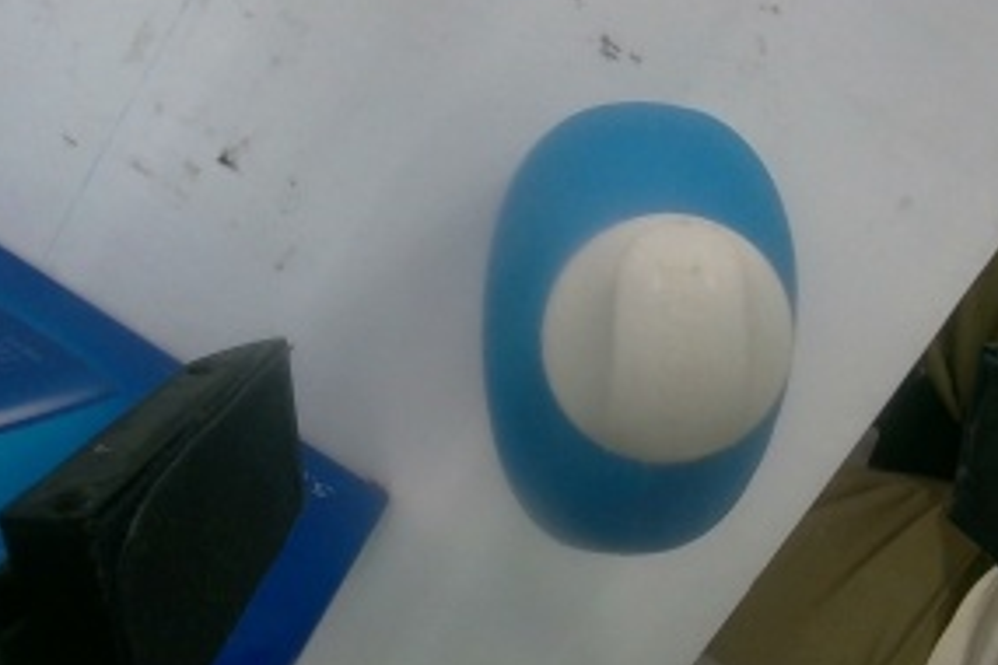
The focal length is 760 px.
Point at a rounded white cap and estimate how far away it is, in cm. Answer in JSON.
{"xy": [656, 330], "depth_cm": 9.0}
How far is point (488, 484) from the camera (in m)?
0.297
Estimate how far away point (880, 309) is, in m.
0.290
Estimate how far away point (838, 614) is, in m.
0.448
